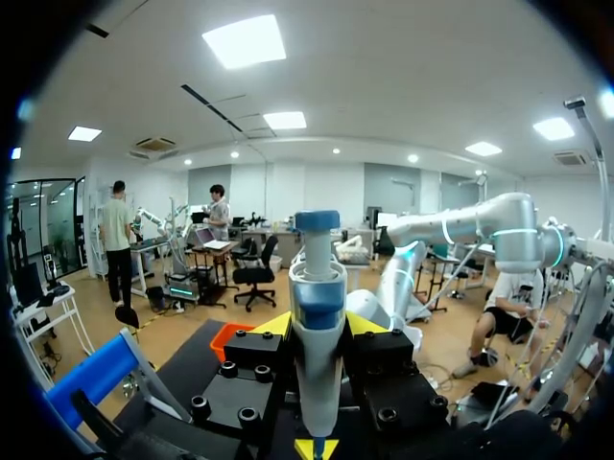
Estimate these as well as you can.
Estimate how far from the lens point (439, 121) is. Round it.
222 cm from the camera.
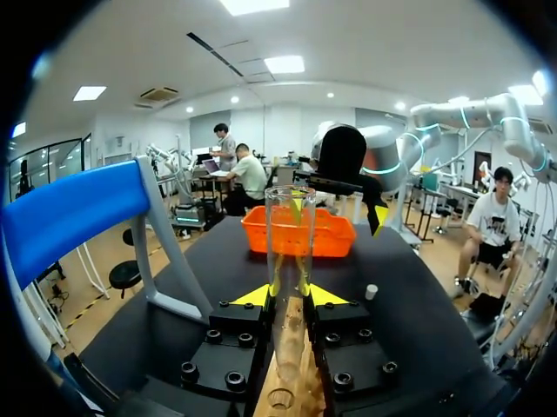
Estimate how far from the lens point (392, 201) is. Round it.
418 cm from the camera.
